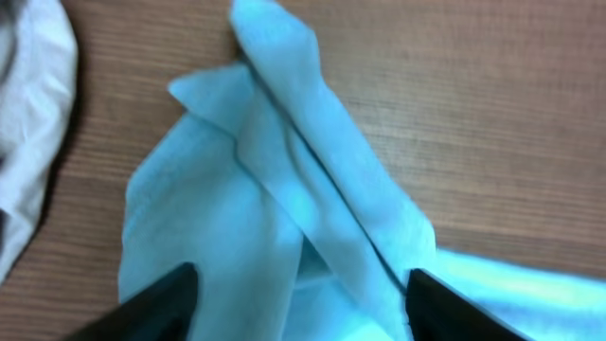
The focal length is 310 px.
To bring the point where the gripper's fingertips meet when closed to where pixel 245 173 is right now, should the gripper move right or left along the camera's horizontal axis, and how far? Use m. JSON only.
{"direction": "left", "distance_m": 0.026}

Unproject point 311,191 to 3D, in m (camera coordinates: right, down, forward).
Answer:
(0.003, 0.009, 0.141)

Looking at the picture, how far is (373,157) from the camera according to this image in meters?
0.148

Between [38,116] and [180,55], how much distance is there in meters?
0.064

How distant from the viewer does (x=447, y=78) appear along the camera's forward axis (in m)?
0.159

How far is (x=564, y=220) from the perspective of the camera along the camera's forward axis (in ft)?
0.549

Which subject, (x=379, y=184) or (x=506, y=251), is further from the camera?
(x=506, y=251)

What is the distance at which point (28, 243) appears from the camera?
0.147 meters

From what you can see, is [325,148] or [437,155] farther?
[437,155]

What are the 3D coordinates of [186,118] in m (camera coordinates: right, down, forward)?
(-0.055, -0.025, 0.144)

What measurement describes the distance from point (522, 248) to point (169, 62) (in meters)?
0.208

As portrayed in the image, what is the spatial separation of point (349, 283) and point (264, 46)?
0.113 metres

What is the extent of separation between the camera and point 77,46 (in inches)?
5.28

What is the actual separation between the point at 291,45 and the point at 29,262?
16.2cm

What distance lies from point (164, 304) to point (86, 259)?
0.104 meters

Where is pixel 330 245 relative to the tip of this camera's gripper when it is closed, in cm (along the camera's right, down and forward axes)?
(1.3, 0.0, 4.4)

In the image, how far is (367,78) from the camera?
0.156 m

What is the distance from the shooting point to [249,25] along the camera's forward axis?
0.447ft

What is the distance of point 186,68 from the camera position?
0.150m

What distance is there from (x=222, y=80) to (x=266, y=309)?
0.104 m

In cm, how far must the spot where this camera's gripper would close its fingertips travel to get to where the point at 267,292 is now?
4.8

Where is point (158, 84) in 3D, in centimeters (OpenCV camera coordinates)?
(-7.1, -4.2, 14.9)

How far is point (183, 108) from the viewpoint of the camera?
15.0 cm

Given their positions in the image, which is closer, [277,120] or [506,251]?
[277,120]

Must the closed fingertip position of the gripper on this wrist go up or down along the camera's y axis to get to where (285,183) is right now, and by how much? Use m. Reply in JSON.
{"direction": "up", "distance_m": 0.028}
